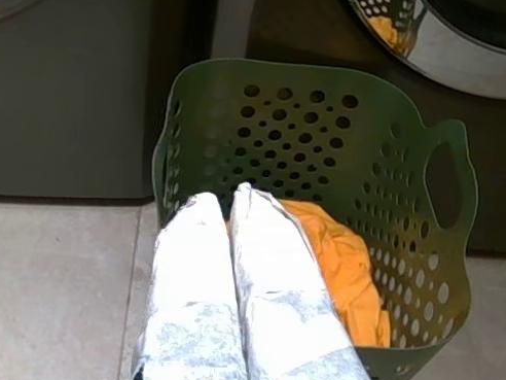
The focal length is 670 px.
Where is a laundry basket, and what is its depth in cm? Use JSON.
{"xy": [304, 130], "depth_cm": 83.3}
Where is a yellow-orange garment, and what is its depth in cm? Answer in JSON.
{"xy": [336, 243], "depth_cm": 76.3}
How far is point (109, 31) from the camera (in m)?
0.805
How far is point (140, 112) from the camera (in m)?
0.898
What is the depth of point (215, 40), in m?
0.809
